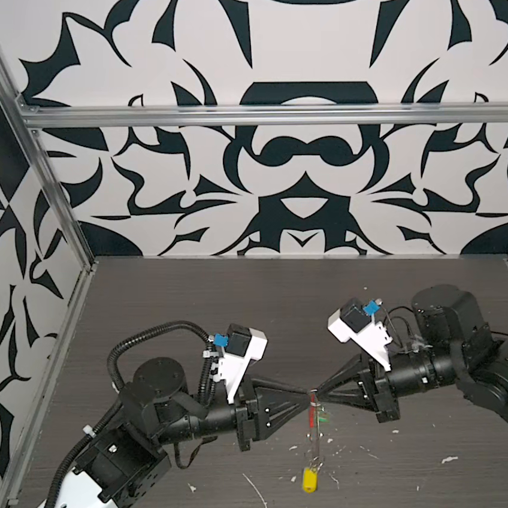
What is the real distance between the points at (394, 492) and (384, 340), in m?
0.425
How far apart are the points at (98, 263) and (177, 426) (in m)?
0.826
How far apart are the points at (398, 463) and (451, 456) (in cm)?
10.5
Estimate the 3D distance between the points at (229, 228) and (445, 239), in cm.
58.6
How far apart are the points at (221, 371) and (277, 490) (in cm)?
39.5
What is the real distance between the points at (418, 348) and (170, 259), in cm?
86.2
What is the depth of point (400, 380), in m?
0.552
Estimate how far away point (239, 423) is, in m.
0.541
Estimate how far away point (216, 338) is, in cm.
55.3
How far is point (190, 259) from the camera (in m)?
1.236
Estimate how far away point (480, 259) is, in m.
1.241
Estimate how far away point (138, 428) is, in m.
0.523
